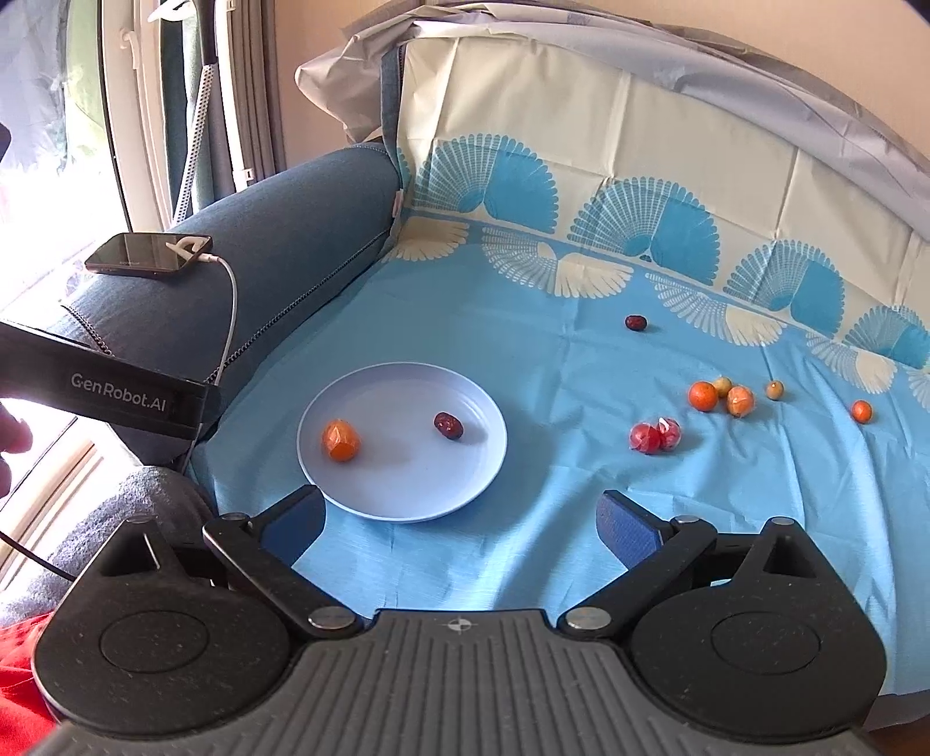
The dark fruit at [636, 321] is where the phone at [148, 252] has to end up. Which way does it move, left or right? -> right
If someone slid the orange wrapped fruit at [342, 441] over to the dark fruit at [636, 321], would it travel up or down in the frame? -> up
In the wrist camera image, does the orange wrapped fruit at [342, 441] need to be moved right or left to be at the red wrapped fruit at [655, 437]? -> right
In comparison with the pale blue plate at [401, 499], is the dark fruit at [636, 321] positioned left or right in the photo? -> right
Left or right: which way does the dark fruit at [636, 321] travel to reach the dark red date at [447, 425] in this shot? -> left
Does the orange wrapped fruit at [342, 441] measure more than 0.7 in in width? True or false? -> true
